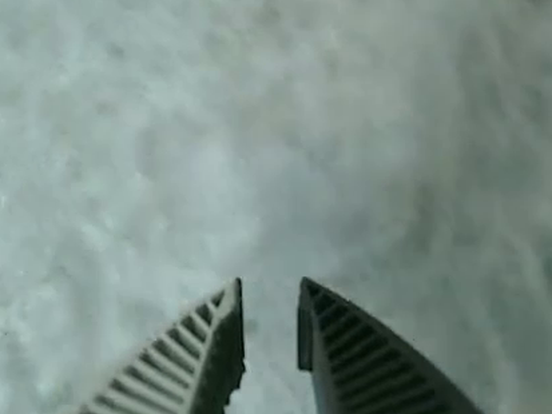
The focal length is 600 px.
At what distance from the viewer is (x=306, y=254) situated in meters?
0.149

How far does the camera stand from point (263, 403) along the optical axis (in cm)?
14.9

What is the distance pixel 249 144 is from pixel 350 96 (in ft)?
0.093

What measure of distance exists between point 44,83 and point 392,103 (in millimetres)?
95

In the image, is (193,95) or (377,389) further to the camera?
(193,95)

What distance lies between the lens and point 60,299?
0.163 m

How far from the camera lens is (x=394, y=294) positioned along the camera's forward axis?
0.144 m

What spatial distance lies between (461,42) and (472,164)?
3.0 cm

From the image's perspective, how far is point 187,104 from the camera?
6.25 inches

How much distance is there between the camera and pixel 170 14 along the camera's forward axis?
0.162m

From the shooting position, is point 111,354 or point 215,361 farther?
point 111,354

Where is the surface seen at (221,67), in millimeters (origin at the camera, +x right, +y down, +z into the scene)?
(-14, -36, 157)

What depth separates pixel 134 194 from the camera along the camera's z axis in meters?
0.160

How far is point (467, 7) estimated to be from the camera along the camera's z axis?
0.144m

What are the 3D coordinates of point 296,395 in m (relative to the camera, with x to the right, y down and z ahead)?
(0.005, 0.046, 0.148)

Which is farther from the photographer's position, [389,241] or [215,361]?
[389,241]

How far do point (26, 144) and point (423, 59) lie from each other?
4.27 inches

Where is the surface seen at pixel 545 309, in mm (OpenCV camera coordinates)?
(62, 23, 136)

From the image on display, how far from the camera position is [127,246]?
0.525 ft

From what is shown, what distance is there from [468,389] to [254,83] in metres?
0.091

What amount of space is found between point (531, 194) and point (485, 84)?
2.8cm
